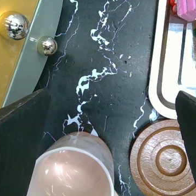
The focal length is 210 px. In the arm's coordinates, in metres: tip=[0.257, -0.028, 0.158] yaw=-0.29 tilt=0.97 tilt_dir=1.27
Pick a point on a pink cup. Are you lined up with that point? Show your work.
Pink cup: pixel (72, 164)
Spot straight below the gripper: (111, 92)
Error right in the image: about -0.051 m
Error up in the image: about -0.095 m
Image right, in the arm's axes = (cos(yaw), sin(yaw)) = (cos(-0.29), sin(-0.29)) = (0.958, -0.286)
Image up, in the arm's axes = (-sin(yaw), cos(yaw)) = (0.286, 0.958)
Move = error right * image right + error up * image up = -0.051 * (0.958, -0.286) + (-0.095) * (0.286, 0.958) = (-0.076, -0.076) m
Goal = tip + move = (0.257, -0.028) + (-0.076, -0.076) = (0.181, -0.104) m
Distance to move = sqrt((-0.076)^2 + (-0.076)^2) = 0.107 m
Lined up (within 0.02 m)? 0.107 >= 0.02, so no
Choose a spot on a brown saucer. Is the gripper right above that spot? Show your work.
Brown saucer: pixel (164, 158)
Spot straight below the gripper: (111, 92)
Error right in the image: about 0.070 m
Error up in the image: about -0.087 m
Image right, in the arm's axes = (cos(yaw), sin(yaw)) = (cos(-0.29), sin(-0.29)) = (0.958, -0.286)
Image up, in the arm's axes = (-sin(yaw), cos(yaw)) = (0.286, 0.958)
Move = error right * image right + error up * image up = 0.070 * (0.958, -0.286) + (-0.087) * (0.286, 0.958) = (0.042, -0.103) m
Goal = tip + move = (0.257, -0.028) + (0.042, -0.103) = (0.299, -0.131) m
Distance to move = sqrt(0.042^2 + (-0.103)^2) = 0.111 m
Lined up (within 0.02 m)? 0.111 >= 0.02, so no
